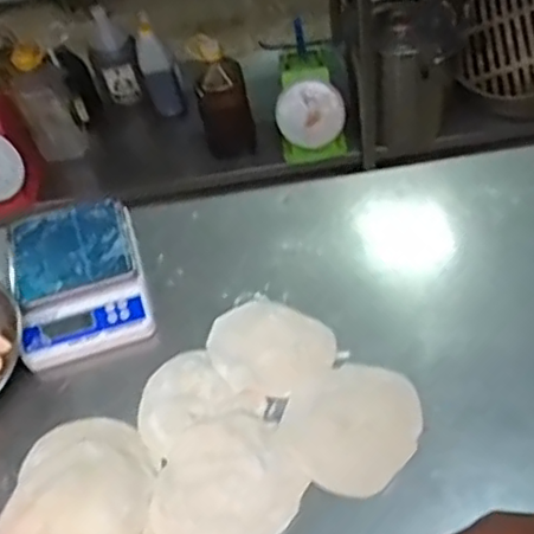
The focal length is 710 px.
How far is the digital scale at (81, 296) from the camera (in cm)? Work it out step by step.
Endpoints: (59, 207), (92, 356)
Actual size ≈ 19.0 cm
Size in pixels = √((92 - 59)² + (356 - 207)²) = 153 px
Distance from the camera = focal length · actual size / size in pixels = 710 · 19.0 / 153 = 88.2 cm
